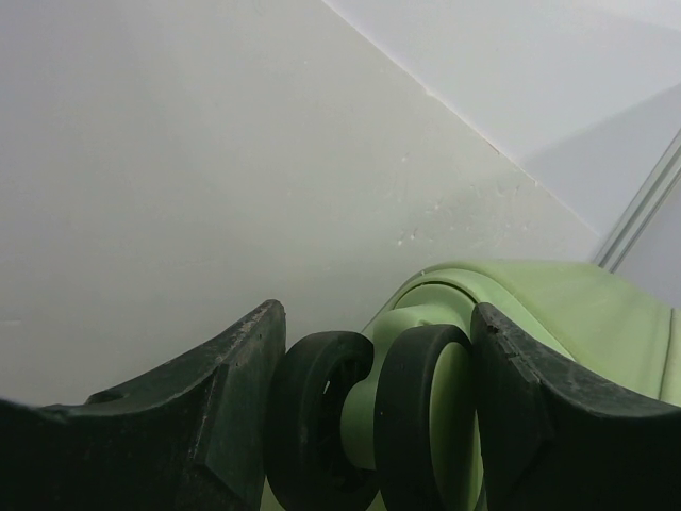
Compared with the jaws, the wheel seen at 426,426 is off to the right.
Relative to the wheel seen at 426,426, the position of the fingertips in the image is higher.
